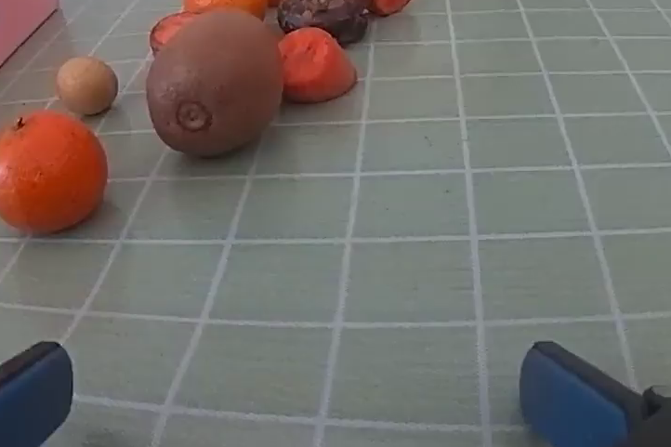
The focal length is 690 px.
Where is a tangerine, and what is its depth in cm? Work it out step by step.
Pixel: (48, 165)
Opposite edges: (46, 111), (46, 232)
Size in pixels = 232 − 111 = 121 px
True size ≈ 4.0 cm
Distance from the camera = focal length × true size / size in pixels = 690 × 4.0 / 121 = 22.8 cm
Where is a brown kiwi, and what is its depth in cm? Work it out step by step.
Pixel: (214, 86)
Opposite edges: (146, 95), (282, 71)
Size in pixels = √((282 − 146)² + (95 − 71)²) = 138 px
True size ≈ 4.7 cm
Distance from the camera = focal length × true size / size in pixels = 690 × 4.7 / 138 = 23.5 cm
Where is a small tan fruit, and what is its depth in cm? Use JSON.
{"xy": [85, 82], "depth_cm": 27.8}
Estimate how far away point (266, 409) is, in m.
0.157
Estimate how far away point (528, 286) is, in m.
0.178
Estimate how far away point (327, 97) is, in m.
0.271
